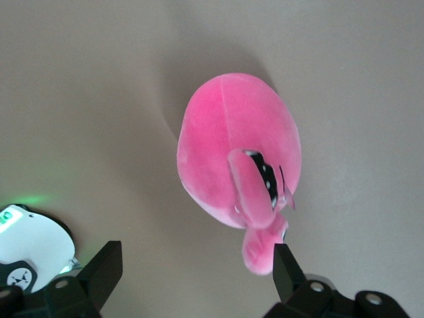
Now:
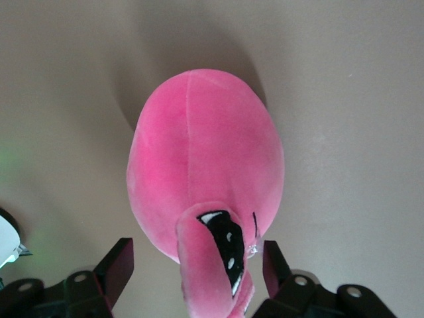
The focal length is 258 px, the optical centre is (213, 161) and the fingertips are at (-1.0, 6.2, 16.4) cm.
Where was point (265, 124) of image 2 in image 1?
[280, 105]
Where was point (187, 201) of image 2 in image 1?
[231, 148]
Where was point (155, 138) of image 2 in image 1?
[201, 119]
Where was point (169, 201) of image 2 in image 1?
[217, 158]
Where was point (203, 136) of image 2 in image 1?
[236, 112]
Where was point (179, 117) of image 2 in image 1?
[217, 102]
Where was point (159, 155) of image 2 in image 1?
[205, 129]
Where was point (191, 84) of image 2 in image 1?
[223, 81]
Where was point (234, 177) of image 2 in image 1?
[262, 138]
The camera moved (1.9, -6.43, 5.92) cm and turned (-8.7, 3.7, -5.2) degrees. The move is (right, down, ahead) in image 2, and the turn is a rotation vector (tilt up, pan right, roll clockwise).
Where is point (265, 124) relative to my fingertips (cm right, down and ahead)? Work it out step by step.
In image 1: (280, 105)
Lens distortion: small
Corrected for the turn = (280, 105) rotated by (8.7, -3.7, 5.2) degrees = (272, 69)
Shift in y = 69 - 124 = -55 px
Pixels from centre = 69 - 161 = -92 px
Depth = (focal length * move down - pixels from centre * move ahead) / shift = (258 * (-6.43) - (-92) * 5.92) / (-55) = (-1658.94 - (-544.64)) / (-55) = -1114.3 / (-55) = 20.3 cm
Right of the camera = (x - centre x) * depth / focal length = (265 - 213) * 20.3 / 258 = 4.1 cm
Down from the camera = (y - centre y) * depth / focal length = (124 - 161) * 20.3 / 258 = -2.9 cm
Offset = (right, down, depth) - fingertips = (4.1, -2.9, 20.3) - (-1.0, 6.2, 16.4) = (5.1, -9.1, 3.9) cm
Between the fingers? no
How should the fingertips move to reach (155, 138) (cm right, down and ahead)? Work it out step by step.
In image 1: (201, 119)
Lens distortion: small
Corrected for the turn = (201, 119) rotated by (8.7, -3.7, 5.2) degrees = (189, 75)
Shift in y = 75 - 138 = -63 px
Pixels from centre = 75 - 161 = -86 px
Depth = (focal length * move down - pixels from centre * move ahead) / shift = (258 * (-6.43) - (-86) * 5.92) / (-63) = (-1658.94 - (-509.12)) / (-63) = -1149.82 / (-63) = 18.3 cm
Right of the camera = (x - centre x) * depth / focal length = (155 - 213) * 18.3 / 258 = -4.1 cm
Down from the camera = (y - centre y) * depth / focal length = (138 - 161) * 18.3 / 258 = -1.6 cm
Offset = (right, down, depth) - fingertips = (-4.1, -1.6, 18.3) - (-1.0, 6.2, 16.4) = (-3.1, -7.8, 1.9) cm
Between the fingers? no
